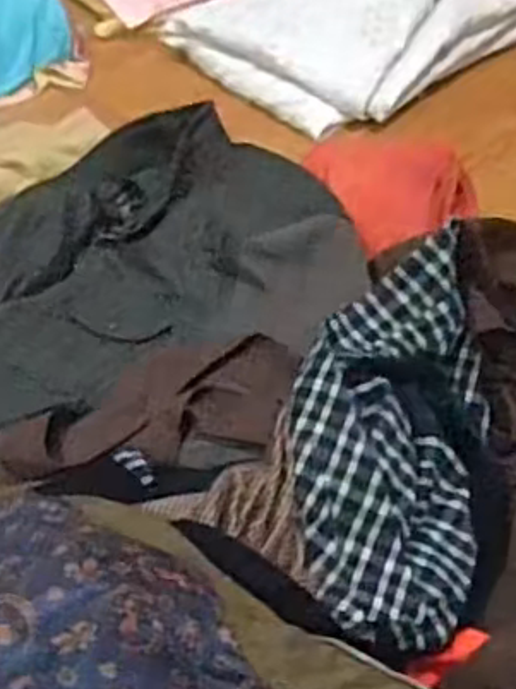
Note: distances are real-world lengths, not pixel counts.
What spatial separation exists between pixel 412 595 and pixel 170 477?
20.1 centimetres

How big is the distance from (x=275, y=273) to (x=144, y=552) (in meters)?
0.440

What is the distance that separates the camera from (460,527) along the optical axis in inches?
29.23

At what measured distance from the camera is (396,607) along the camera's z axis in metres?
0.677

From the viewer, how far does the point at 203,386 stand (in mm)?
809

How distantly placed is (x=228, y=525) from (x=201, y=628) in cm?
15.6

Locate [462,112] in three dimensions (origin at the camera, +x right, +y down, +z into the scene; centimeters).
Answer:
(28.7, -32.2, 141.5)

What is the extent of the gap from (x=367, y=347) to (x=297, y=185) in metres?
0.228

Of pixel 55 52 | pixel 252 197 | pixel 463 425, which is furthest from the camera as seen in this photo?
pixel 55 52

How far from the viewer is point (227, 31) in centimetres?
147.3

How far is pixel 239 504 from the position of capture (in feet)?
2.146

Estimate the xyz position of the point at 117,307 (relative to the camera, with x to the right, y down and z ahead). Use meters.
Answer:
(-0.131, -0.032, 0.906)

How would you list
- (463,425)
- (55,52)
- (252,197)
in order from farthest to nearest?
(55,52), (252,197), (463,425)

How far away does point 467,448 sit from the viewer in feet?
2.718

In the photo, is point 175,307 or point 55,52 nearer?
point 175,307

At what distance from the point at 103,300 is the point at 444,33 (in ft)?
2.373

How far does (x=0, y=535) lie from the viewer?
0.530 m

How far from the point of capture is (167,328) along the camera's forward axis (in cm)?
89.2

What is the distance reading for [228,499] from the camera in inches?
25.88

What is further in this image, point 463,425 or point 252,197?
point 252,197

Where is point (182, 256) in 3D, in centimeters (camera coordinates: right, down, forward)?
(-7.2, -8.2, 93.5)

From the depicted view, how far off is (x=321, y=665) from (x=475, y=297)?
0.436 m

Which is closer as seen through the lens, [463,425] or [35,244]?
[463,425]
